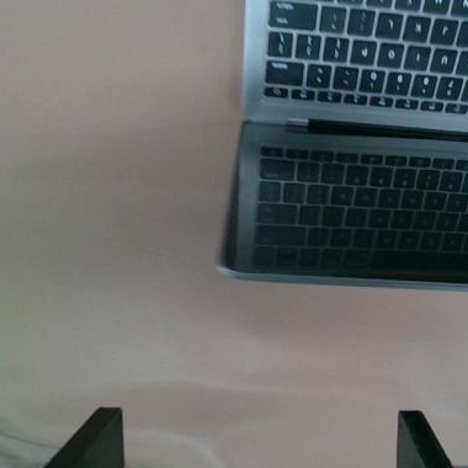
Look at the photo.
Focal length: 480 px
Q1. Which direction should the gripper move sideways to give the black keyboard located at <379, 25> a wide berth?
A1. Left.

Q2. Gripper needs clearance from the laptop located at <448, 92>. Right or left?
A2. Left.

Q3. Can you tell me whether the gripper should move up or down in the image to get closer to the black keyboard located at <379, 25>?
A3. Up.

